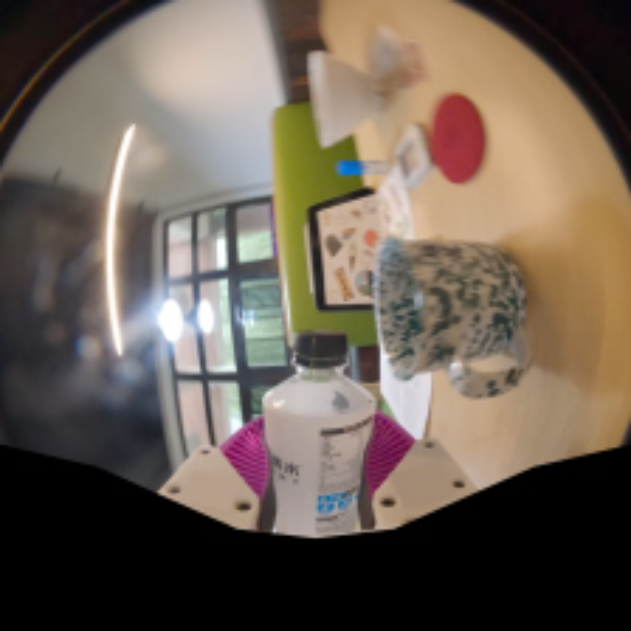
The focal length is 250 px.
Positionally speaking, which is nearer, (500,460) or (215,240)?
(500,460)

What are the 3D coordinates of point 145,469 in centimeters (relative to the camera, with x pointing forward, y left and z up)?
(199.5, 217.1, -195.7)

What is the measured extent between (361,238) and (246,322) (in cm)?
272.1

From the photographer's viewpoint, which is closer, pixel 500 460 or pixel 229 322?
pixel 500 460

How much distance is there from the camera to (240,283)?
117.52 inches

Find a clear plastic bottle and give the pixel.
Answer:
(319, 429)

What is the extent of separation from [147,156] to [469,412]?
2491 millimetres

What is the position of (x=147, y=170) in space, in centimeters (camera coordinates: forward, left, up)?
(161.1, 163.3, 138.6)

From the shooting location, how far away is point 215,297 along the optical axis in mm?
2998

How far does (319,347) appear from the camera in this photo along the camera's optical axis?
0.337 ft

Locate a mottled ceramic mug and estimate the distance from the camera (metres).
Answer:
[452,308], 0.104 metres

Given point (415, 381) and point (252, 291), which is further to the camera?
point (252, 291)

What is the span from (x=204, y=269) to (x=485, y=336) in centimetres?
335.4

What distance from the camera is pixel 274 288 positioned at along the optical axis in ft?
9.776

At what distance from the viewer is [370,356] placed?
277.1 cm

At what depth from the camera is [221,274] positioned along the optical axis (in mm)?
2987

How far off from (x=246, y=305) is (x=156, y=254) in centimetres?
157.0

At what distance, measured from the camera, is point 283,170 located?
3.286 ft

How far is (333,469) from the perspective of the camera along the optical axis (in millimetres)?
92
